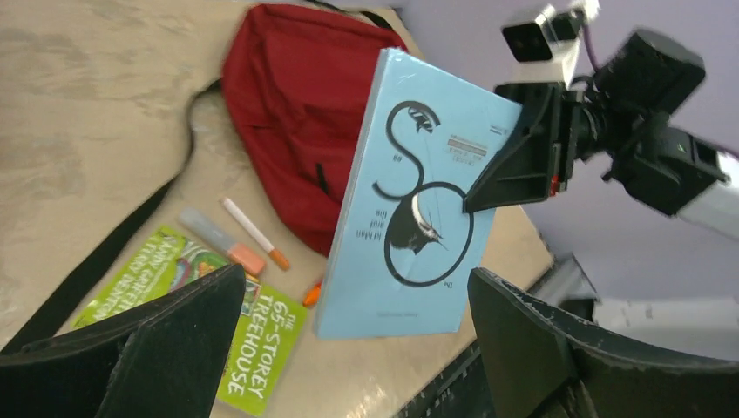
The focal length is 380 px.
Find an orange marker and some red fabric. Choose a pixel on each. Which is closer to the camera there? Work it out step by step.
Orange marker: pixel (227, 202), depth ≈ 47.7 cm
Red fabric: pixel (301, 58), depth ≈ 57.8 cm
Depths: 47.7 < 57.8
Closer: orange marker
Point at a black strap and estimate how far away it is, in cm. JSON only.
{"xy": [57, 308], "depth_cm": 35.4}
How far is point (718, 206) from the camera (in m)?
0.346
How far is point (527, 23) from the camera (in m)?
0.318
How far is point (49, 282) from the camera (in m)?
0.360
